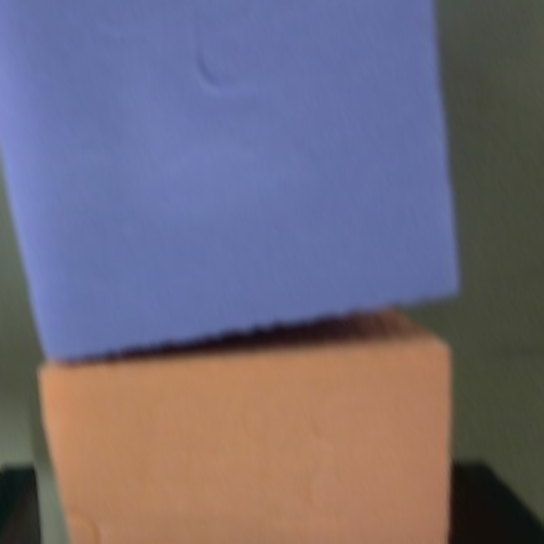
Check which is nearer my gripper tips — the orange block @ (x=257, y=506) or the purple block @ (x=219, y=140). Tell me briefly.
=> That's the orange block.
